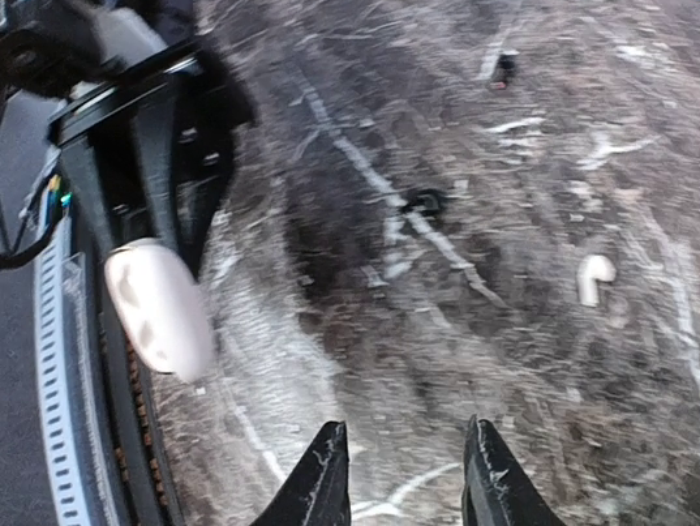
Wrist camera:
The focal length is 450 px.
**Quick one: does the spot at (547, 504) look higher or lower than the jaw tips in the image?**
In the image, the spot at (547, 504) appears lower than the jaw tips.

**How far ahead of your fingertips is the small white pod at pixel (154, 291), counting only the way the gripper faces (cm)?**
5.0 centimeters or so.

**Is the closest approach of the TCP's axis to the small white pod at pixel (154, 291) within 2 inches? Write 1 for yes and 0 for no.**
0

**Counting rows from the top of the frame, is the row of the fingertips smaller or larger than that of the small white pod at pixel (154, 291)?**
The row number is larger for the fingertips.

